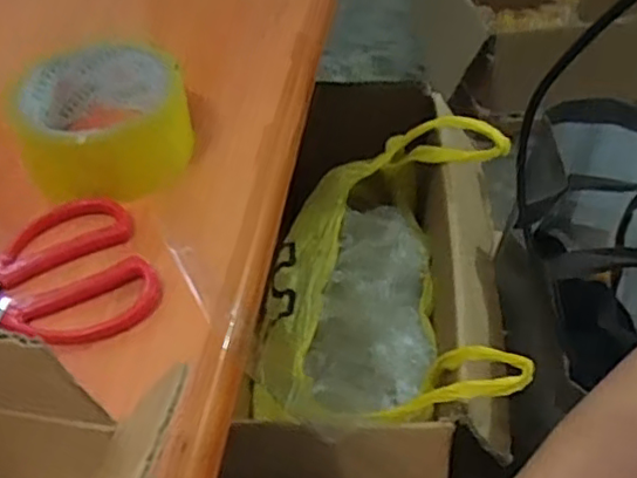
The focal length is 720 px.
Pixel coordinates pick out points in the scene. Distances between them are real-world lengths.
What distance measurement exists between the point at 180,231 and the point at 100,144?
64 mm

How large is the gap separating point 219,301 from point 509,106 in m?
1.162

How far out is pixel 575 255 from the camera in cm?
55.6

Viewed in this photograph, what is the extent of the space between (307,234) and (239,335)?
0.906 feet

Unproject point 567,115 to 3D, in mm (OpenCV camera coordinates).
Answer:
(247, -122, 709)

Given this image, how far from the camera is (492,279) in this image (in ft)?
2.024

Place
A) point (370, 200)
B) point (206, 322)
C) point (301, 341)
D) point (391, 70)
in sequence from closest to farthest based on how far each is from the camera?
point (206, 322) → point (301, 341) → point (370, 200) → point (391, 70)

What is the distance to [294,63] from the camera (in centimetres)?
48.9

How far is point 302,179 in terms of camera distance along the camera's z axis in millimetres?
708

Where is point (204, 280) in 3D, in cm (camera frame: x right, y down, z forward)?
(-5.8, 2.1, 36.5)

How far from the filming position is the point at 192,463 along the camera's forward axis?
29.9 centimetres

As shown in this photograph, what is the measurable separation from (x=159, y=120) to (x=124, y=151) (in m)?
0.029

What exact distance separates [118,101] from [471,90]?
104.0 cm

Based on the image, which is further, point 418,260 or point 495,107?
point 495,107

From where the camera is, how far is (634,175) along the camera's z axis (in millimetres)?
722

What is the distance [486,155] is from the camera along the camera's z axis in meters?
0.609

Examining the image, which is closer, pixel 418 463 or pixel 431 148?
pixel 418 463

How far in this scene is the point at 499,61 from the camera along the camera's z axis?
1300mm

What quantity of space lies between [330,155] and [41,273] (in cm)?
37.3

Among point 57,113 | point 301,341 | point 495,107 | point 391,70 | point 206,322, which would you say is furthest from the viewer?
point 391,70

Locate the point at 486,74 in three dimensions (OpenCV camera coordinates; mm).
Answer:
(313, -306, 1333)

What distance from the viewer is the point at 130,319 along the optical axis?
348 mm

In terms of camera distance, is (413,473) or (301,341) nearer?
(413,473)
